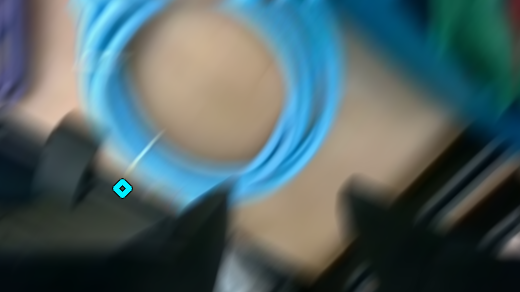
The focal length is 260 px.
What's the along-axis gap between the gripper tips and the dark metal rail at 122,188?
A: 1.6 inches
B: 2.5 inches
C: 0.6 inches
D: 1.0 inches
B
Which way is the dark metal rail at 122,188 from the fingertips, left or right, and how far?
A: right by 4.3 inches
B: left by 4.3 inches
B
